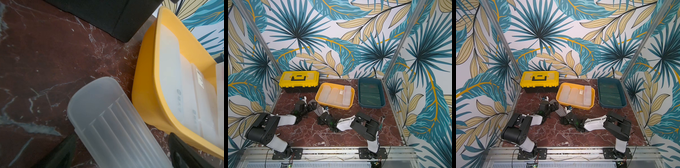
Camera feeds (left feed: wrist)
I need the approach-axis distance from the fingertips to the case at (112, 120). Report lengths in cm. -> around 3.3 cm
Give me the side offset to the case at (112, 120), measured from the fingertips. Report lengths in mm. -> 13 mm left
